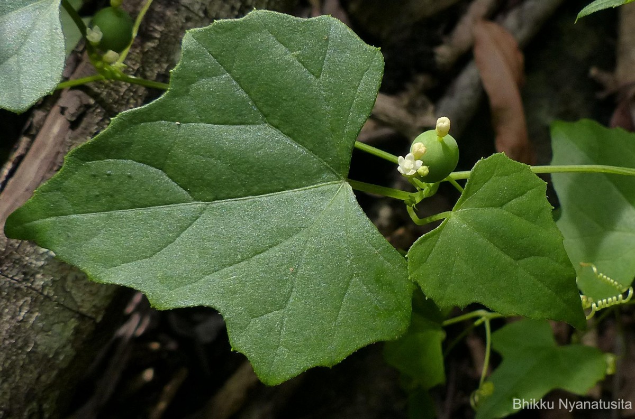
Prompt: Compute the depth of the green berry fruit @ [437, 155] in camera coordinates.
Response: Around 0.116m.

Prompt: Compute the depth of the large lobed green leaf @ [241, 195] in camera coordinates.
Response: Around 0.120m.

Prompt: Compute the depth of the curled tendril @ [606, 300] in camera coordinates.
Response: Around 0.153m.

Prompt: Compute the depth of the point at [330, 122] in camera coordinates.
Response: Around 0.121m.

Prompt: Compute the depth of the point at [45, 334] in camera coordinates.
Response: Around 0.137m.

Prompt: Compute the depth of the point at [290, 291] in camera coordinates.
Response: Around 0.118m.

